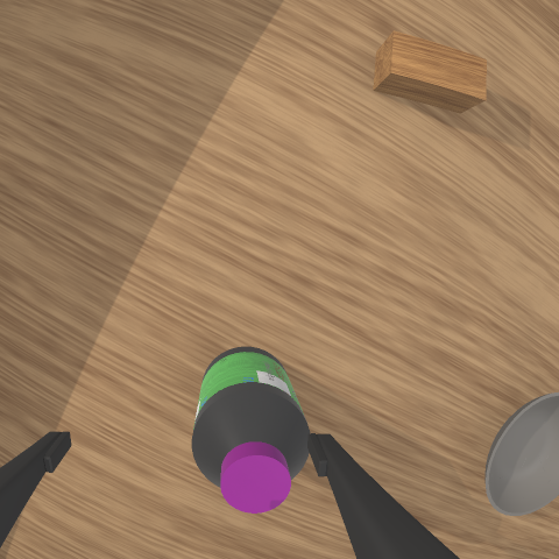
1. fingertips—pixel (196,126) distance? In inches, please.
8.5 inches.
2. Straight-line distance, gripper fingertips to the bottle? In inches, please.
2.8 inches.
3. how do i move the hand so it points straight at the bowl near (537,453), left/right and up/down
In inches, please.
Right by 11.1 inches; down by 4.8 inches.
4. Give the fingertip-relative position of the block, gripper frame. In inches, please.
Right by 5.6 inches; up by 6.6 inches; forward by 5.2 inches.
